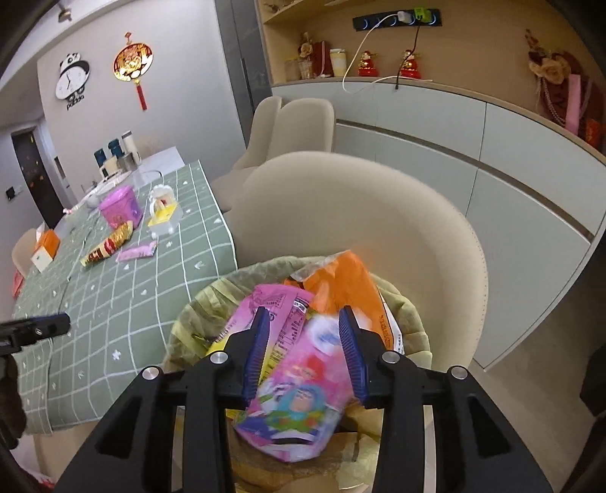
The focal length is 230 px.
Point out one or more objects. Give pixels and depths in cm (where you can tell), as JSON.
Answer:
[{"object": "tissue pack", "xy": [299, 394]}, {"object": "trash bag", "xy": [189, 314], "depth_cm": 18.8}]

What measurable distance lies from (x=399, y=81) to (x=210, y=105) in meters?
1.852

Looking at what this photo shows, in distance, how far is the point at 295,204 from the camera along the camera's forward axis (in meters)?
0.277

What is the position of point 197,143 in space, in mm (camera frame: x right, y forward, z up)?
(-1009, 1877, 1058)

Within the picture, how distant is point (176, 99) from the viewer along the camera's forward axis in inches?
59.77

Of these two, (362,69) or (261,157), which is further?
(261,157)

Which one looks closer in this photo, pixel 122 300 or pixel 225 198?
pixel 122 300

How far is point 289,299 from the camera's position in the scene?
0.199 m

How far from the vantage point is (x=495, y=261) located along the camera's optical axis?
0.559 metres

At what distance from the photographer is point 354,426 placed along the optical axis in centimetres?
12.1

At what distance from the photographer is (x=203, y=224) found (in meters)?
0.394

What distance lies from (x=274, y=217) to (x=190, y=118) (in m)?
2.102

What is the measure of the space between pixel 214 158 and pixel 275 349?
2.315 metres

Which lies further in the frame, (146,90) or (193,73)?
(193,73)

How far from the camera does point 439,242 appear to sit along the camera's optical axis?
173 millimetres

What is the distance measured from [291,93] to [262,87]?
0.456 m

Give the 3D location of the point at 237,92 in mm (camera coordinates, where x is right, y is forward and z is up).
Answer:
(-590, 1660, 1445)

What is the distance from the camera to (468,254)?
0.513 feet
